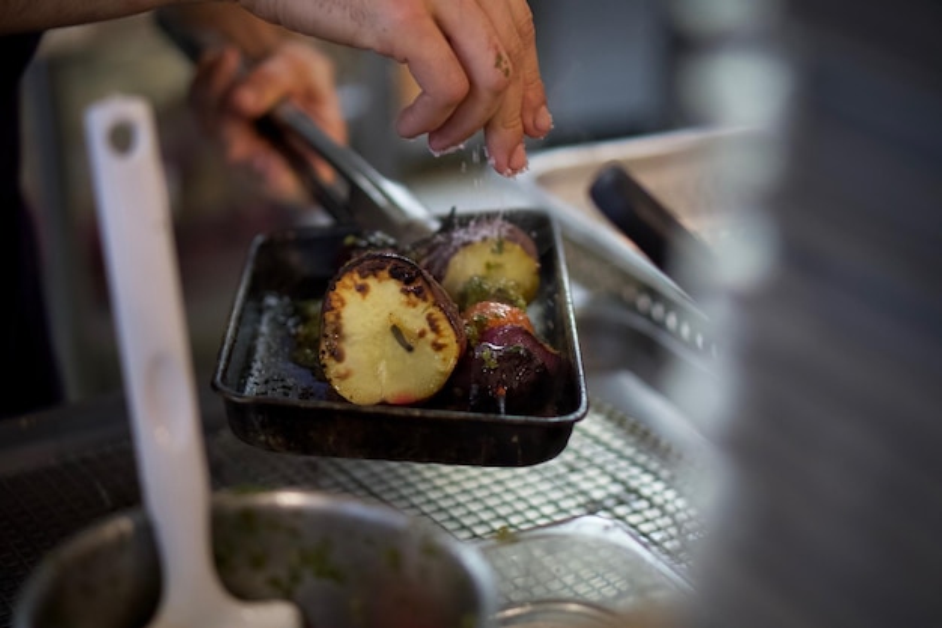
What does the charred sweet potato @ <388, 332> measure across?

6.8 cm

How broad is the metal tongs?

3.3 cm

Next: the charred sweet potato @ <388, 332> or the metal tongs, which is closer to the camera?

The charred sweet potato

